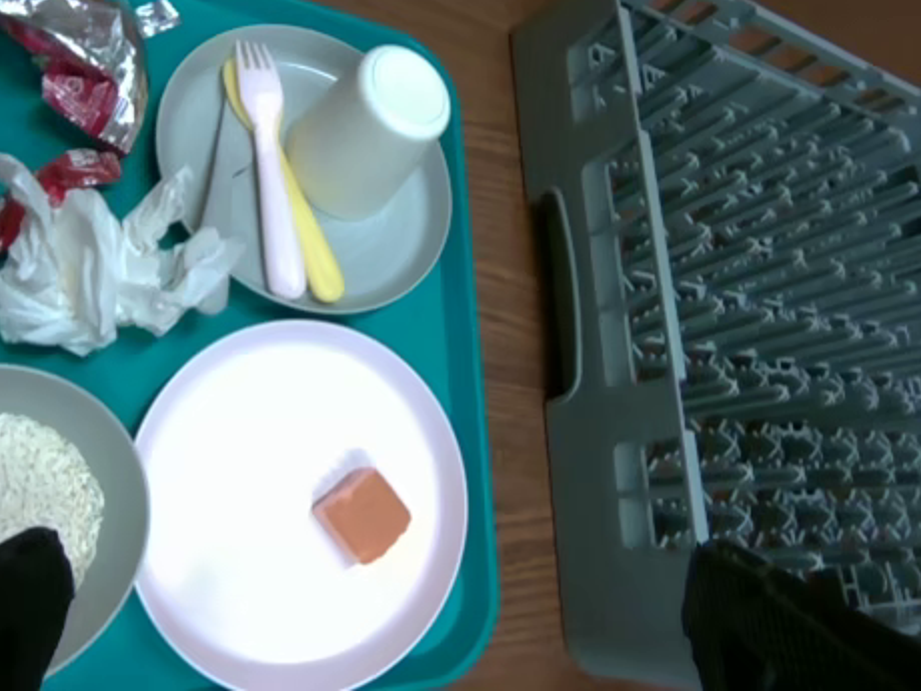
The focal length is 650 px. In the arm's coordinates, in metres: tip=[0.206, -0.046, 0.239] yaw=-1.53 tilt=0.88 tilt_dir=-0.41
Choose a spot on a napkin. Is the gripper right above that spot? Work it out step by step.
Napkin: pixel (89, 279)
Where the gripper would land: (141, 545)
Error right in the image ≈ -0.036 m
Error up in the image ≈ 0.109 m
Image right, in the arm's axes = (cos(yaw), sin(yaw)) = (cos(-1.53), sin(-1.53)) = (0.041, -0.999)
Image up, in the arm's axes = (-sin(yaw), cos(yaw)) = (0.999, 0.041)
Move = error right × image right + error up × image up = -0.036 × (0.041, -0.999) + 0.109 × (0.999, 0.041) = (0.107, 0.040) m
New position = tip + move = (0.206, -0.046) + (0.107, 0.040) = (0.313, -0.006) m
Distance to move = √(0.107² + 0.040²) = 0.114 m
Lined up (within 0.02 m)? 0.114 ≥ 0.02, so no
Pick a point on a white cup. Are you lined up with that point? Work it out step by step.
White cup: pixel (361, 139)
Where the gripper would land: (141, 545)
Error right in the image ≈ 0.083 m
Error up in the image ≈ 0.204 m
Image right, in the arm's axes = (cos(yaw), sin(yaw)) = (cos(-1.53), sin(-1.53)) = (0.041, -0.999)
Image up, in the arm's axes = (-sin(yaw), cos(yaw)) = (0.999, 0.041)
Move = error right × image right + error up × image up = 0.083 × (0.041, -0.999) + 0.204 × (0.999, 0.041) = (0.207, -0.075) m
New position = tip + move = (0.206, -0.046) + (0.207, -0.075) = (0.413, -0.121) m
Distance to move = √(0.207² + (-0.075)²) = 0.220 m
Lined up (within 0.02 m)? 0.220 ≥ 0.02, so no
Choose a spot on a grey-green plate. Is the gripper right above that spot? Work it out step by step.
Grey-green plate: pixel (387, 247)
Where the gripper would land: (141, 545)
Error right in the image ≈ 0.135 m
Error up in the image ≈ 0.180 m
Image right, in the arm's axes = (cos(yaw), sin(yaw)) = (cos(-1.53), sin(-1.53)) = (0.041, -0.999)
Image up, in the arm's axes = (-sin(yaw), cos(yaw)) = (0.999, 0.041)
Move = error right × image right + error up × image up = 0.135 × (0.041, -0.999) + 0.180 × (0.999, 0.041) = (0.185, -0.127) m
New position = tip + move = (0.206, -0.046) + (0.185, -0.127) = (0.391, -0.173) m
Distance to move = √(0.185² + (-0.127)²) = 0.224 m
Lined up (within 0.02 m)? 0.224 ≥ 0.02, so no
